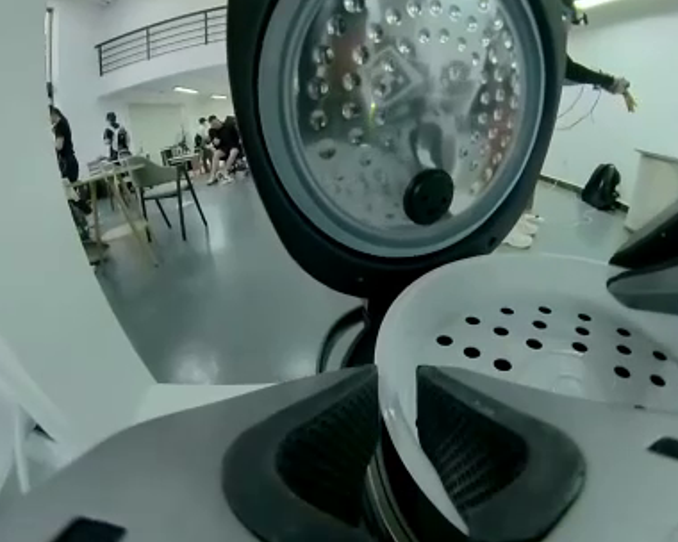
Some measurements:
Q1. Please tell me the depth of point (281, 328) as seen from the camera. Give it in m. No need to be exact.
A1. around 1.4 meters

Q2. depth check: the tray located at (582, 339) beyond point (257, 239)? Write 1 for yes and 0 for no.
A2. 0

Q3. Who's farther from the camera here, point (222, 15) or point (229, 209)?
A3. point (222, 15)

Q4. How far is the tray located at (582, 339) from point (281, 328)? Give it in m. No need to be exact.
A4. around 1.4 meters

Q5. Tell me the distance from the viewpoint to point (548, 236). Give it in m. No need to be exact.
A5. around 1.7 meters

Q6. What's the straight distance from point (555, 63) over to point (548, 236)? Give it in m. No need to be exact.
A6. around 2.2 meters

